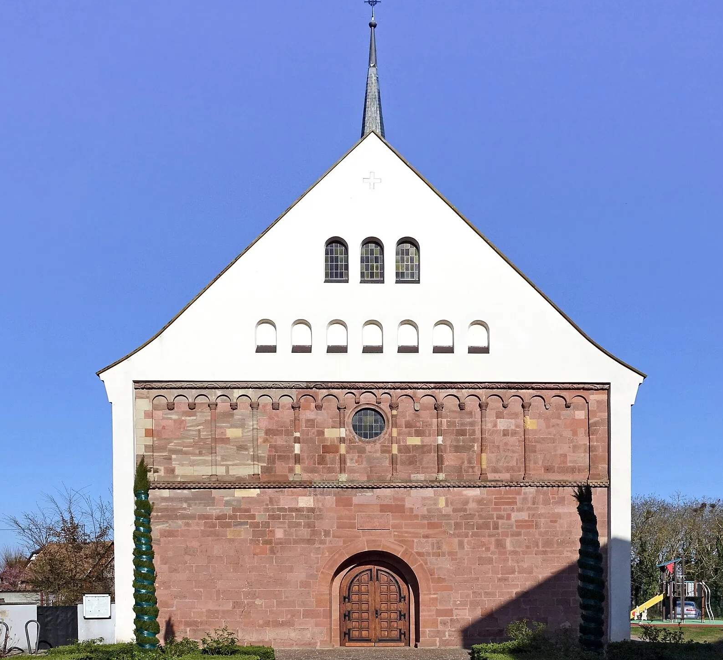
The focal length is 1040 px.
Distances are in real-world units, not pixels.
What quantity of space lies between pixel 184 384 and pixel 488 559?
28.1ft

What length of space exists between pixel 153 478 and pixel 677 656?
12643 millimetres

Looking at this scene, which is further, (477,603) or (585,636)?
(477,603)

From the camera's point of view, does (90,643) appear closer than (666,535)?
Yes

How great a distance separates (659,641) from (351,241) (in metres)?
11.8

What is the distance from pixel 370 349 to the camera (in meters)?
26.1

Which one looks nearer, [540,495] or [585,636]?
[585,636]

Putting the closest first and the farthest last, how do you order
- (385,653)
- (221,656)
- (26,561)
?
1. (221,656)
2. (385,653)
3. (26,561)

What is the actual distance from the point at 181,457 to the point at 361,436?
4447 mm

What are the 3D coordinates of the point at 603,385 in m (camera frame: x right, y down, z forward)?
(6.04, 1.39, 25.97)

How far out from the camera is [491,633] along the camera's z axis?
988 inches

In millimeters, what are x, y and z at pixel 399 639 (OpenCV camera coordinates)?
(924, 7537, 25470)

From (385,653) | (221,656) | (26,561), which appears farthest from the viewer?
(26,561)

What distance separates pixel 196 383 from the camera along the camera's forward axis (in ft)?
84.4

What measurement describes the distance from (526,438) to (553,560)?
3.00 meters

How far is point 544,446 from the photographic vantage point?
1014 inches

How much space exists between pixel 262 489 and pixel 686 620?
2641cm

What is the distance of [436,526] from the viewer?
25.4 meters

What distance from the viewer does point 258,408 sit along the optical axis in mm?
25729

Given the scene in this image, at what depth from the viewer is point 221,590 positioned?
25081 mm

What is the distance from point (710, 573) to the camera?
5414cm

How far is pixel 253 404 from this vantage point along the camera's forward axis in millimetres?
25729

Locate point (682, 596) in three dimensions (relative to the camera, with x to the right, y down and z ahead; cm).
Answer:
(1280, 1063, 4158)
